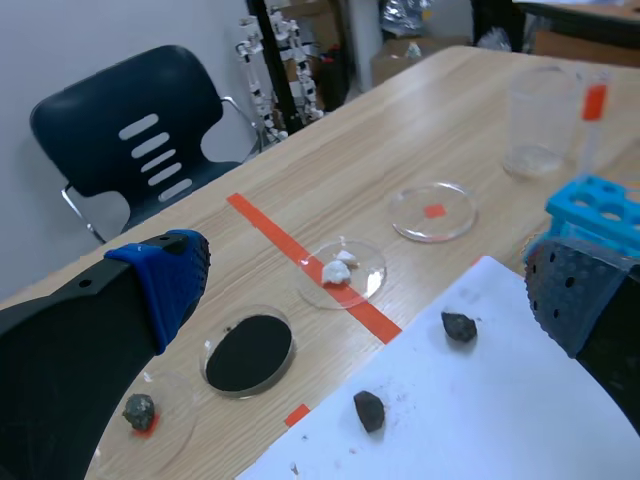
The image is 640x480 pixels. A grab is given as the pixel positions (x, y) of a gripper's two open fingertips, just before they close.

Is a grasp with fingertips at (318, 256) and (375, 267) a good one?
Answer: Yes

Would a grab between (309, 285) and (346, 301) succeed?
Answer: No

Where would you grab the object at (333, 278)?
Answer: [[318, 258], [366, 285]]

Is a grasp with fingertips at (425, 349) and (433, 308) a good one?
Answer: No

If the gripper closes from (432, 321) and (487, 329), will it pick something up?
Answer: Yes

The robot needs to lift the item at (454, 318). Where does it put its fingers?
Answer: [[415, 328], [504, 335]]

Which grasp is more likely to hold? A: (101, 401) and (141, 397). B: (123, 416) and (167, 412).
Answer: B

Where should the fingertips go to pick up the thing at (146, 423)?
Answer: [[119, 421], [170, 405]]

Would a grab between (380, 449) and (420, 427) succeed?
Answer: No

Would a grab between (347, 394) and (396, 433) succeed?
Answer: Yes

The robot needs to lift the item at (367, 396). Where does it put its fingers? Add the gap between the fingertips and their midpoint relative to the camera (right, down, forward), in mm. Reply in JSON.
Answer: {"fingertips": [[345, 424], [396, 400]], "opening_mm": 41, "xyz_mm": [35, 121, 286]}

